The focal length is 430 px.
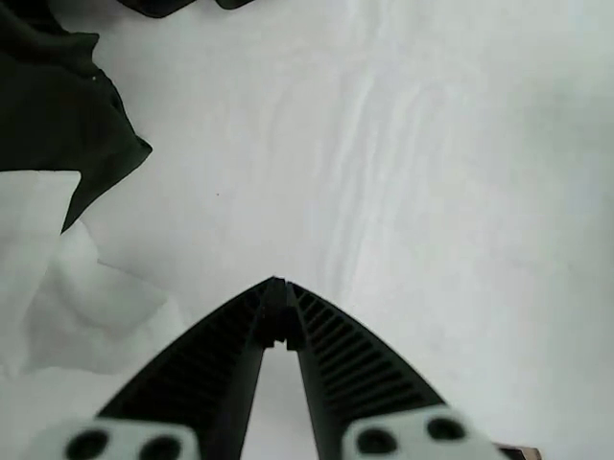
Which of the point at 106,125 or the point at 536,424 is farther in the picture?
the point at 536,424

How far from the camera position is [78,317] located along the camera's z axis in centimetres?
20.7

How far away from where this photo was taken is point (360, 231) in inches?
8.30

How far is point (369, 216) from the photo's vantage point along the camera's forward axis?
208mm

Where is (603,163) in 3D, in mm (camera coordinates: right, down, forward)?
(134, -31, 196)

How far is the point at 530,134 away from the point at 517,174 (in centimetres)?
1.8

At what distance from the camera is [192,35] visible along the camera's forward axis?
0.177m

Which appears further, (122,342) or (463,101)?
(122,342)

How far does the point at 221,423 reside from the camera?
8.1 cm

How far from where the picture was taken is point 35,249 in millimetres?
185

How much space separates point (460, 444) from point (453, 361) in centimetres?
18.2

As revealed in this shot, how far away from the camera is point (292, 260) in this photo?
0.217m

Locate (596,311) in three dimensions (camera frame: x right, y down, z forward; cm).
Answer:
(15.2, 4.2, 22.8)

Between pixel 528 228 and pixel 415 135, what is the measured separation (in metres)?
0.073

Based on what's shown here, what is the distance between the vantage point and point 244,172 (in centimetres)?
20.0

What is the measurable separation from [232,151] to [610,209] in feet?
0.588

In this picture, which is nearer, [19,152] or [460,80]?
[19,152]
